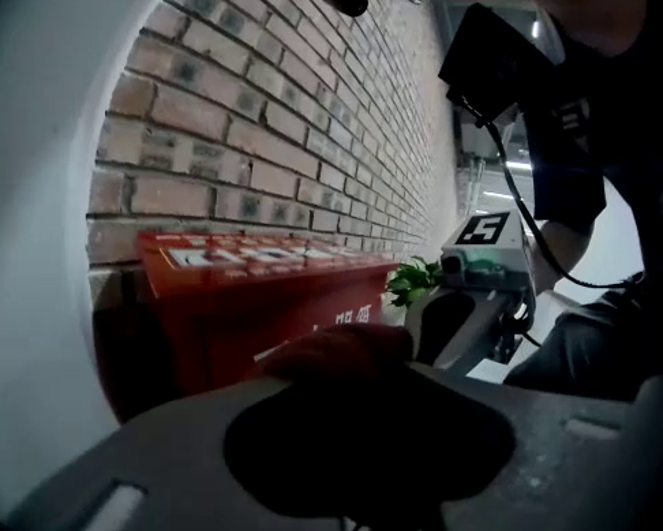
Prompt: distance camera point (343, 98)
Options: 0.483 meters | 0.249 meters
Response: 0.483 meters

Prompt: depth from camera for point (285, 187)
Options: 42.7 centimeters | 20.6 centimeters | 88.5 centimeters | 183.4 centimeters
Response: 42.7 centimeters

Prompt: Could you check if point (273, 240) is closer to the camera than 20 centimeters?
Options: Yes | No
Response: No

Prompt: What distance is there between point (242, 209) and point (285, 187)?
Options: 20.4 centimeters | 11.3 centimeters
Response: 11.3 centimeters

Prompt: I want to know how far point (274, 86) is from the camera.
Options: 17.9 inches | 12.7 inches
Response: 12.7 inches

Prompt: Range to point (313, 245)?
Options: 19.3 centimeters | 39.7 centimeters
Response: 39.7 centimeters

